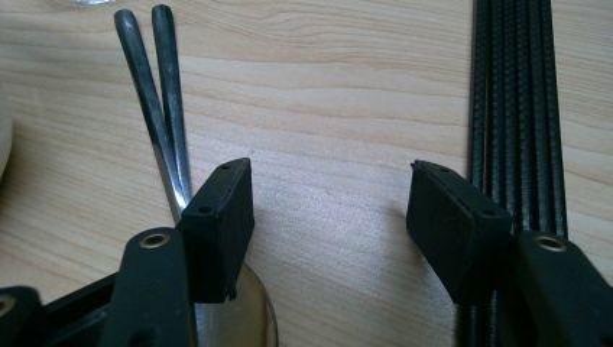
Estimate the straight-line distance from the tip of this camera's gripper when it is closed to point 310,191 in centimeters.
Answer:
0.7

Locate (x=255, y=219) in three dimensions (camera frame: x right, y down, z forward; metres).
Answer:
(-0.017, 0.016, 0.107)

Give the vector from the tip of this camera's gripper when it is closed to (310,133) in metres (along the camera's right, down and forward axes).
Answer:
(-0.007, -0.022, 0.013)

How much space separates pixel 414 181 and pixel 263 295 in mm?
55

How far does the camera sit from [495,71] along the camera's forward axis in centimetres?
14.0

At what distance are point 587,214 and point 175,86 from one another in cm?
16.6

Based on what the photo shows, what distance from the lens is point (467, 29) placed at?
0.519 ft

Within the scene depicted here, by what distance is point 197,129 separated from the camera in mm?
126

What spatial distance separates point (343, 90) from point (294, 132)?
0.102 ft

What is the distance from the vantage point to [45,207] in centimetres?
10.9

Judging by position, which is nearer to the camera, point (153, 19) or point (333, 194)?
point (333, 194)

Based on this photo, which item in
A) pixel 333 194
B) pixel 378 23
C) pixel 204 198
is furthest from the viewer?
pixel 378 23

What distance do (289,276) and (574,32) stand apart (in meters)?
0.184

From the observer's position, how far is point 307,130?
0.126 meters

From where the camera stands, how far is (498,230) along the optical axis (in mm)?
65

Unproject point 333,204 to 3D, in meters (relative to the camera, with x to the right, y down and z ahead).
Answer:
(0.010, 0.011, 0.110)

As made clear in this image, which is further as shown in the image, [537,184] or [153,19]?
[153,19]

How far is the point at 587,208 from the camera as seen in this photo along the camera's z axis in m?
0.110

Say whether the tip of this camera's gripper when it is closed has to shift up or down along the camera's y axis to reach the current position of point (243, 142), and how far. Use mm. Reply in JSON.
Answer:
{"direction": "up", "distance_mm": 19}

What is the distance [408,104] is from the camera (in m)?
0.133

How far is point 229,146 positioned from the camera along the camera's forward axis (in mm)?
122

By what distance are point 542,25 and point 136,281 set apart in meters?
0.201

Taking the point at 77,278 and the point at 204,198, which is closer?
the point at 204,198

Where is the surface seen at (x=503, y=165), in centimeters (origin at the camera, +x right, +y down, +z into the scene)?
(7.4, -0.3, 11.6)

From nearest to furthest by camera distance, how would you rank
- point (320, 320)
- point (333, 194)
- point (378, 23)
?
1. point (320, 320)
2. point (333, 194)
3. point (378, 23)

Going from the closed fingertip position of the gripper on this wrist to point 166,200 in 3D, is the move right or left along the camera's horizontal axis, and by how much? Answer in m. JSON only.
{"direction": "left", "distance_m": 0.058}
